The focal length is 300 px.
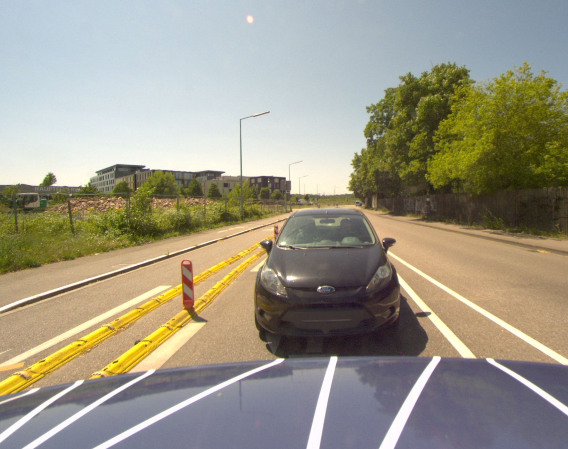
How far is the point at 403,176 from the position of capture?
21455mm

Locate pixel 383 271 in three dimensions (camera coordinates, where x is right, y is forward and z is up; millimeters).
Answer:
(1189, 3453, -551)

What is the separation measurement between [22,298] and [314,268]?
5.84m

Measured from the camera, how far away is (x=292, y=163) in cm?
5305

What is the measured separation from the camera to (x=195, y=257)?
35.3 ft

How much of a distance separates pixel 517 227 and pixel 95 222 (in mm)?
19282

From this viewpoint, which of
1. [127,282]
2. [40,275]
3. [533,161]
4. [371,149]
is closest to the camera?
[127,282]

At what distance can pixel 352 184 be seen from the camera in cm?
6511

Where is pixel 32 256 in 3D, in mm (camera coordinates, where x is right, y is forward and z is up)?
(-7227, 10499, -883)

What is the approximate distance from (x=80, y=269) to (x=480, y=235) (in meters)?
14.9

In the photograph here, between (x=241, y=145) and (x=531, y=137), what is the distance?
1959 cm

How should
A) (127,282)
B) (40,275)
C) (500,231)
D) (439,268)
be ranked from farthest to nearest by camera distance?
(500,231) → (40,275) → (127,282) → (439,268)

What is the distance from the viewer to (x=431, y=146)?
69.8 ft

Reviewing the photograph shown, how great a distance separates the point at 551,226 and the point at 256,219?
2234 cm

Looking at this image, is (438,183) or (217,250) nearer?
(217,250)

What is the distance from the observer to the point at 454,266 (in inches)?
290

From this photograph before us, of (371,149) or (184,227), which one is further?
(371,149)

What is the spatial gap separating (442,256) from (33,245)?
11.9 m

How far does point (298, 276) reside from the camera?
3.45 m

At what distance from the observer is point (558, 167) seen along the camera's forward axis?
10.3m

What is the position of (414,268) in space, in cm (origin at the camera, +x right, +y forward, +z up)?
(329, 720, -110)

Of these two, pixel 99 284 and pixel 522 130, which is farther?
pixel 522 130

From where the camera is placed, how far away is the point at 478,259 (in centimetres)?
824
